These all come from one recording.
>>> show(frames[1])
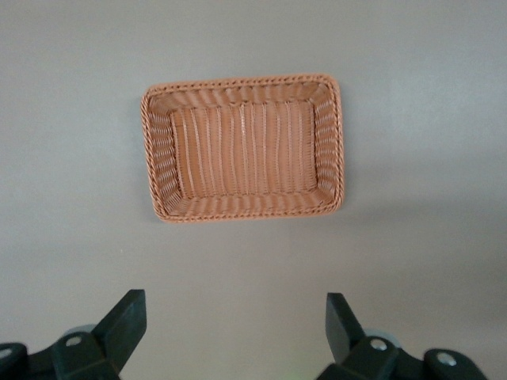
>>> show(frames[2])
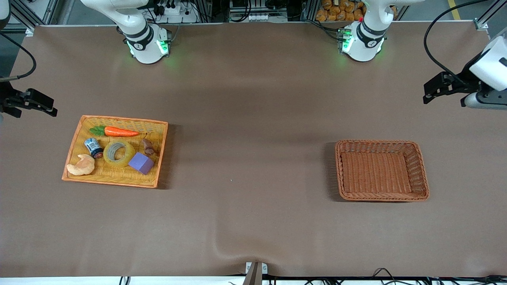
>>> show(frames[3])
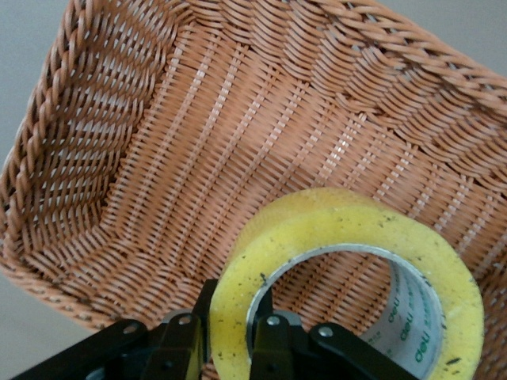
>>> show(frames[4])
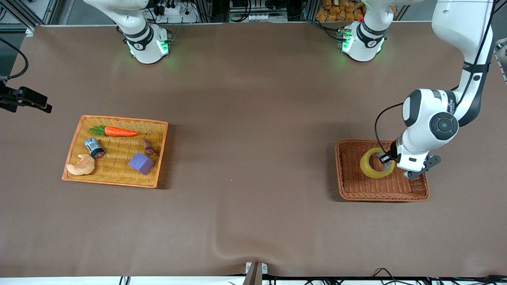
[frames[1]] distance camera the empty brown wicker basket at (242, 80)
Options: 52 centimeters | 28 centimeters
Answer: 52 centimeters
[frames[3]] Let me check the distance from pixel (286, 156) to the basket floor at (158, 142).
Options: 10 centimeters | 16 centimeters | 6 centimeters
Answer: 10 centimeters
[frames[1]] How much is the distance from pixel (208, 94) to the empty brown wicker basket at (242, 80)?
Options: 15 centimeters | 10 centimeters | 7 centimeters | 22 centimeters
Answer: 7 centimeters
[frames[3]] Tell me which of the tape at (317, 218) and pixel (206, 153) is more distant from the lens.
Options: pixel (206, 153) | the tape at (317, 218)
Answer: pixel (206, 153)
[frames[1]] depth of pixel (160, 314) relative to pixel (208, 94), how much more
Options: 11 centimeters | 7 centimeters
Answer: 11 centimeters
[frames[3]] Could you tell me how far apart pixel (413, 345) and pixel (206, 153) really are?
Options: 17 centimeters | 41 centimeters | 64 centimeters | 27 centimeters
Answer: 17 centimeters
